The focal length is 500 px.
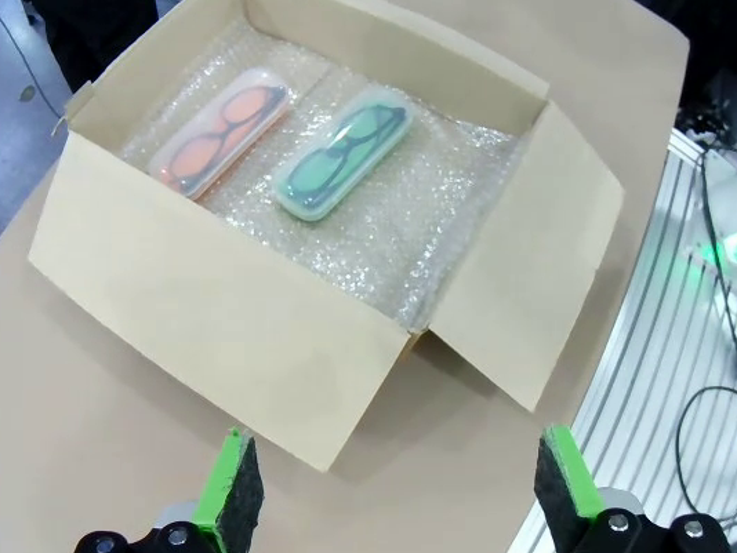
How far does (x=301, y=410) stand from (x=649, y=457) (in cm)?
48.9

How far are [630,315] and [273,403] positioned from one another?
0.515 m

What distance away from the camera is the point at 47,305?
0.415m

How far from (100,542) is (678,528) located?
129mm

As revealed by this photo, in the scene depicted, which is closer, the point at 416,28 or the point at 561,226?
the point at 561,226

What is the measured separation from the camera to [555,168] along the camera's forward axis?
39.9 centimetres

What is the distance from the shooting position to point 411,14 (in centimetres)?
45.0

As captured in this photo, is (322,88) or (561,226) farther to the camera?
(322,88)

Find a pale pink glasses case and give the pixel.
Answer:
[222, 130]

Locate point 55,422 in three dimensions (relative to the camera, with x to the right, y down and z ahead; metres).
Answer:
(-0.286, 0.129, 0.380)

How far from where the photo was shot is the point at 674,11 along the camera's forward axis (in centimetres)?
132.7

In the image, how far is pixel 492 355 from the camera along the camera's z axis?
353 mm

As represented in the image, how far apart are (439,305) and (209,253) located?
171mm

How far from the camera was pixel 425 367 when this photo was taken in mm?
429

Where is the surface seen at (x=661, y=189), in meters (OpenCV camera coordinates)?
(0.479, -0.149, 0.716)

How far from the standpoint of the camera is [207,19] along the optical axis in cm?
47.0

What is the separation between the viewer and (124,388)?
39.9 cm

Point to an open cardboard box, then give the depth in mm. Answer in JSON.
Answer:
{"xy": [220, 327], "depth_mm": 361}

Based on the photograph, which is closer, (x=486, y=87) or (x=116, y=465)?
(x=116, y=465)
